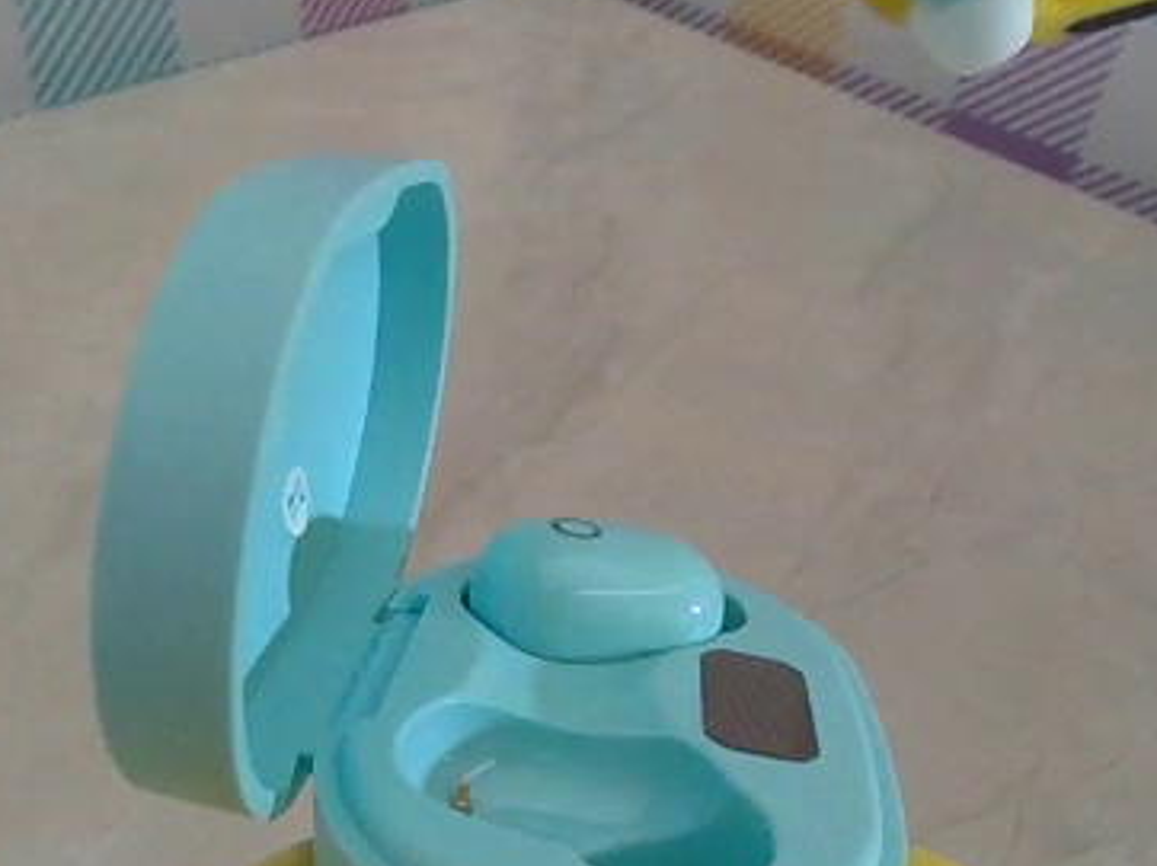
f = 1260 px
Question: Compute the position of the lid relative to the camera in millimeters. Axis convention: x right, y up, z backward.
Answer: (-16, 3, -61)

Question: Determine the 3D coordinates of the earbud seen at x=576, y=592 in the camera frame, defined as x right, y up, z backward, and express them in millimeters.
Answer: (-2, -9, -98)

